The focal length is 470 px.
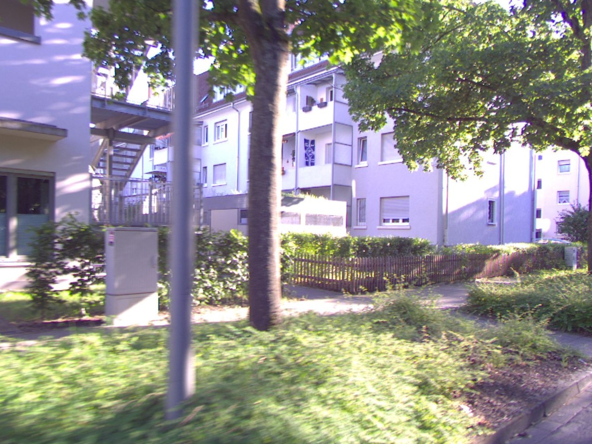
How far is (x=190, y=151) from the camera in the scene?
253cm

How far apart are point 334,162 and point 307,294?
14.5 metres

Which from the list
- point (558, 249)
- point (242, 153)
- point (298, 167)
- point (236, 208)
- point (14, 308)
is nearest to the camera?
point (14, 308)

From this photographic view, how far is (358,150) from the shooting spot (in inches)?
992

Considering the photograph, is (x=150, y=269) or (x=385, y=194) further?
(x=385, y=194)

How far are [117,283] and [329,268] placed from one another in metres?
6.31

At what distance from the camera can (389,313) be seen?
280 inches

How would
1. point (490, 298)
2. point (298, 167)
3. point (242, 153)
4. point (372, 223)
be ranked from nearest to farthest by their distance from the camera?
point (490, 298) → point (372, 223) → point (298, 167) → point (242, 153)

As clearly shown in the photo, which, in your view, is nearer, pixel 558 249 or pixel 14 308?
pixel 14 308

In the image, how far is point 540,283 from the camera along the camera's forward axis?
34.3 ft

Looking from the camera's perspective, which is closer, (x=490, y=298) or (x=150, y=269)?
(x=150, y=269)

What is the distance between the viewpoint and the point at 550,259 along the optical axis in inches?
826

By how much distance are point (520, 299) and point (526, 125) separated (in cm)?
505

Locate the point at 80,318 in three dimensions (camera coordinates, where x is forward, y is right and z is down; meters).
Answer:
(6.89, -3.31, 1.43)

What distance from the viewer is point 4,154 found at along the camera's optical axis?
9202 mm

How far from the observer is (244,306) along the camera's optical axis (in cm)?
872

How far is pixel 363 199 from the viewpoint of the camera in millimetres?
25049

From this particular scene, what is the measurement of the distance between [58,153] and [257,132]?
746 centimetres

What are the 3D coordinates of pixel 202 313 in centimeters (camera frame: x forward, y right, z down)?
(783, -158, 150)

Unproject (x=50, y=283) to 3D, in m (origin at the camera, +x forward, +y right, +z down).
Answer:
(9.81, -5.39, 1.30)

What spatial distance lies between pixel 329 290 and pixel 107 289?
6138 millimetres

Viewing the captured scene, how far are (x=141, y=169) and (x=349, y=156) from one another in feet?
83.4

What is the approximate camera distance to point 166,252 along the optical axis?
8202 mm
